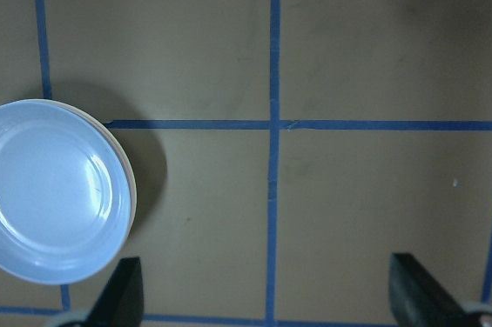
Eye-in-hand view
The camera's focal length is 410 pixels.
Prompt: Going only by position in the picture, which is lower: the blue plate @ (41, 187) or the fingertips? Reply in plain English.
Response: In the picture, the fingertips appear lower than the blue plate @ (41, 187).

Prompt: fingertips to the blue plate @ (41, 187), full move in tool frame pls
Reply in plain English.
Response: Shift 23.0 cm left, 5.3 cm down and 29.3 cm forward.

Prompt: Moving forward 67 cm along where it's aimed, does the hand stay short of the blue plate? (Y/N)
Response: N

